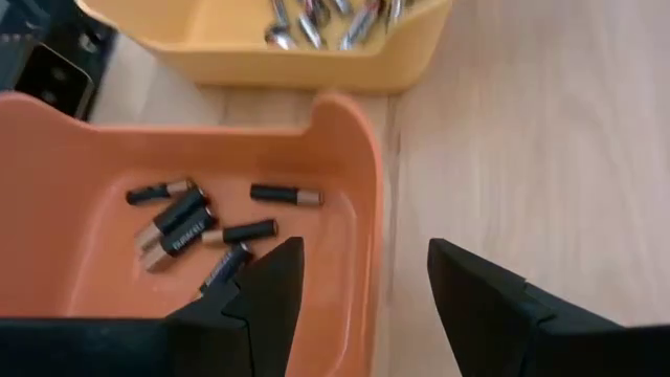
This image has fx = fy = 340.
- gripper too close to the dark battery at pixel [171, 218]. which way should it move sideways, left or right?
= right
- For horizontal centring in the photo, must the small battery at pixel [173, 245] travel left or right?
= right
- Should the short copper-and-black battery at pixel [165, 190] be moved right or left so that it lands in the horizontal middle of the photo?
= right
- If the gripper were moved 4 cm forward, would its fingertips pass beyond the dark battery at pixel [171, 218]? Yes or no?
= No.
